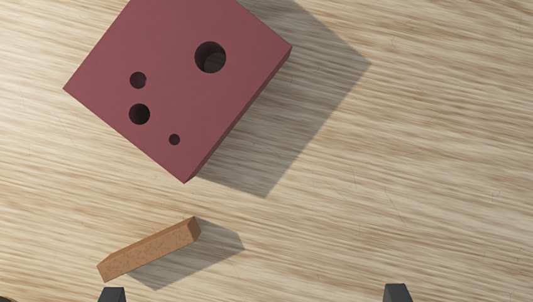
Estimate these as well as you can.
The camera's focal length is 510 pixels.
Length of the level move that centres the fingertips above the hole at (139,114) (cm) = 10.9
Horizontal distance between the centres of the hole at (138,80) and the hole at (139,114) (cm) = 2.6
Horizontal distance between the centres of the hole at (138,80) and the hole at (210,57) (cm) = 5.8
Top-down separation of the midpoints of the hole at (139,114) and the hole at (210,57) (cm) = 6.9
